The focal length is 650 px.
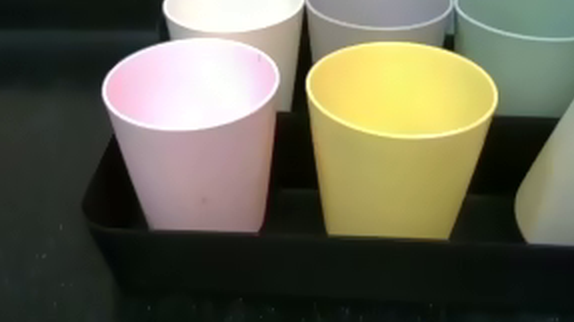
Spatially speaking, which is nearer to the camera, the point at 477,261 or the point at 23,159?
the point at 477,261

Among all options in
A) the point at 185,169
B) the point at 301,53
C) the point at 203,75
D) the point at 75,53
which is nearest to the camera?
the point at 185,169

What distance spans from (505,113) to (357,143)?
0.385 ft

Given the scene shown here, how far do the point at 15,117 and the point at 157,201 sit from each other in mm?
194

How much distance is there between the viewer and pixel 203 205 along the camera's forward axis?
272 mm

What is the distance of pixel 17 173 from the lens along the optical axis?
1.206ft

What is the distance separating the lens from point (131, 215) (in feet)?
1.05

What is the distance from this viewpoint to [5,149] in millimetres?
386

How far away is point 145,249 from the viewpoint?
27.1 cm

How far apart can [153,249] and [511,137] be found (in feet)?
0.57

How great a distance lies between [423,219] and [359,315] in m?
0.05

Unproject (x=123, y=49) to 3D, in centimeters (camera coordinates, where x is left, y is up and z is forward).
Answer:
(12.6, 8.6, 48.6)

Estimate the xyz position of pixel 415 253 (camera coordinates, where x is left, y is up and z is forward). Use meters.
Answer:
(-0.049, -0.035, 0.259)

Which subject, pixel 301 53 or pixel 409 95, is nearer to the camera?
pixel 409 95

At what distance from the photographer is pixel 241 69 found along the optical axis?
290mm

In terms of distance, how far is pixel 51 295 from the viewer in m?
0.29

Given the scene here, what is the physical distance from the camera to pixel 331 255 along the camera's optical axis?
0.27 m
